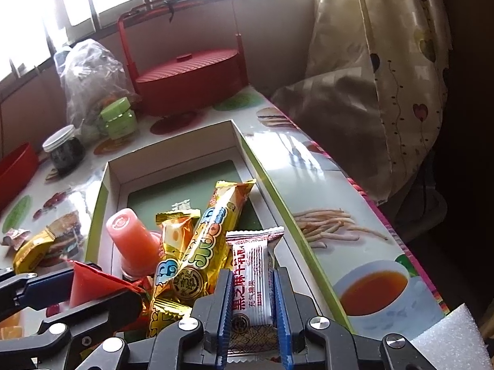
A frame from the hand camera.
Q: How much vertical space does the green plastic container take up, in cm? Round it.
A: 6
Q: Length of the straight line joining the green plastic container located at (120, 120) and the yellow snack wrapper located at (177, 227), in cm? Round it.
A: 29
